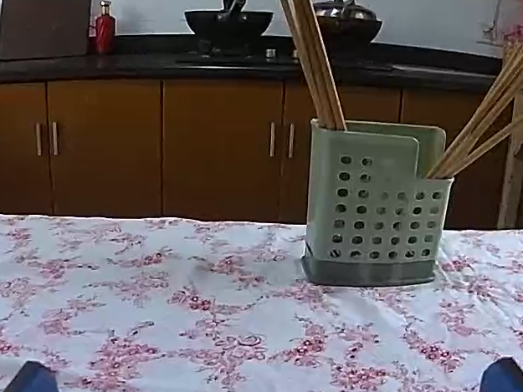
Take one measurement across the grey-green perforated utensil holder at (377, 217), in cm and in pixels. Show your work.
Real size ≈ 13.0 cm
Edges: (308, 200), (446, 209)
Size in pixels = √((446 − 308)² + (209 − 200)²) = 138 px
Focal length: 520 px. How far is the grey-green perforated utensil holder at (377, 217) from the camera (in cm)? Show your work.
Depth = focal length × real size / size in pixels = 520 × 13.0 / 138 = 49.0 cm
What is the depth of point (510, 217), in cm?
163.6
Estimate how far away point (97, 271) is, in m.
0.47
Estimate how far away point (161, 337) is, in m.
0.38
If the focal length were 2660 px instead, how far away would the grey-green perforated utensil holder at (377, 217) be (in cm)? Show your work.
Depth = focal length × real size / size in pixels = 2660 × 13.0 / 138 = 250.6 cm
